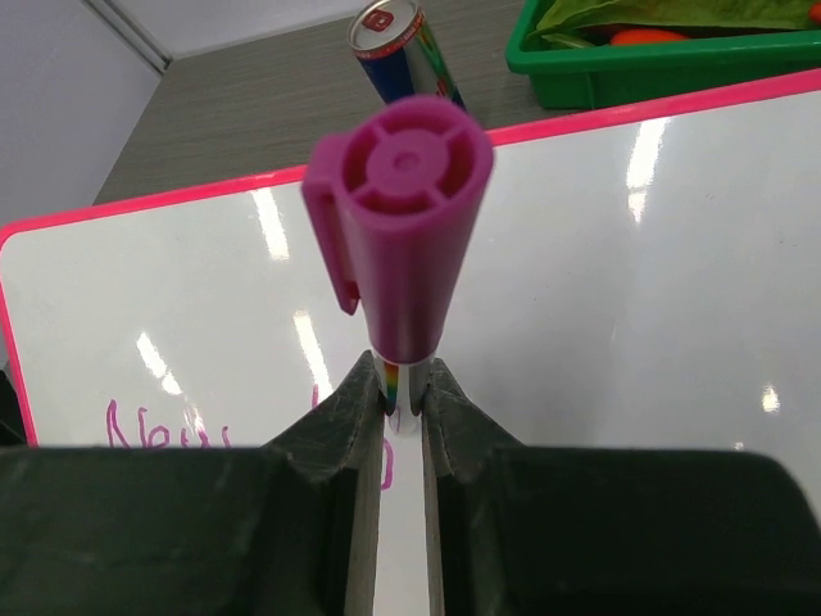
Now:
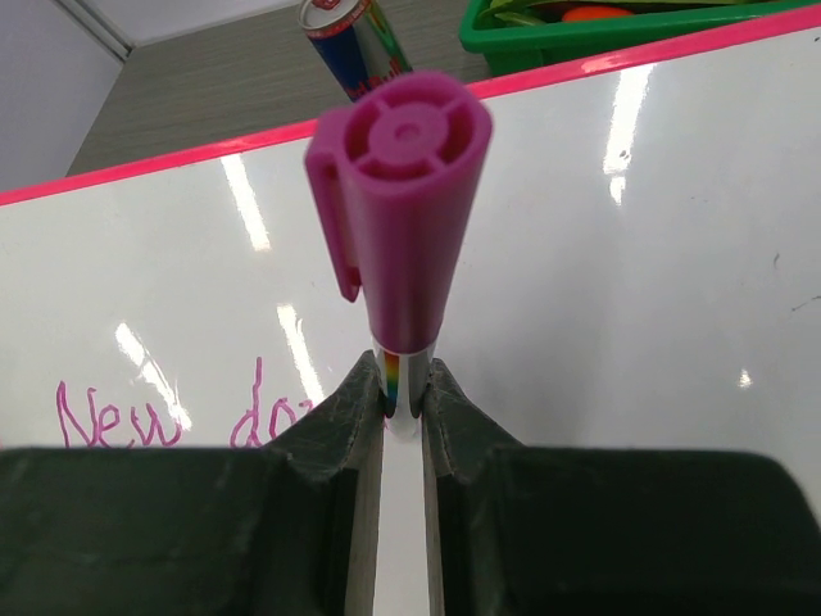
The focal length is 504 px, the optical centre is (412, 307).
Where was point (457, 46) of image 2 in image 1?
[500, 66]
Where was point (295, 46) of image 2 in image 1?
[334, 62]
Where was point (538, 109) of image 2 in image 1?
[616, 145]
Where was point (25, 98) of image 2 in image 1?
[67, 109]
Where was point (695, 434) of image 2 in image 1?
hidden
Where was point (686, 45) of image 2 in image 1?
[778, 84]
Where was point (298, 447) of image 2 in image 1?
on the gripper
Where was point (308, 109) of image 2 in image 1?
[346, 125]
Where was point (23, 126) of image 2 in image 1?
[65, 136]
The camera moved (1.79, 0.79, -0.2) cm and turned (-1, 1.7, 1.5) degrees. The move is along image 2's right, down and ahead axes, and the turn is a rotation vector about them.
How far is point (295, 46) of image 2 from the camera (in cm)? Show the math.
In image 1: (334, 62)
Lens distortion: small
Without the rotation = (334, 62) rotated by (1, -1.7, -1.5) degrees = (311, 52)
Shift in x = 311 - 295 = 16 px
Pixels from centre = 311 - 412 = -101 px
Depth = (focal length × move right - pixels from centre × move ahead) / shift = (504 × 1.79 - (-101) × (-0.2)) / 16 = (902.16 - 20.2) / 16 = 881.96 / 16 = 55.1 cm
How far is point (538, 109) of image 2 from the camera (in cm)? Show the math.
In image 1: (616, 145)
Lens distortion: small
Without the rotation = (616, 145) rotated by (1, -1.7, -1.5) degrees = (596, 132)
Shift in x = 596 - 538 = 58 px
Pixels from centre = 596 - 412 = 184 px
Depth = (focal length × move right - pixels from centre × move ahead) / shift = (504 × 1.79 - 184 × (-0.2)) / 58 = (902.16 - (-36.8)) / 58 = 938.96 / 58 = 16.2 cm
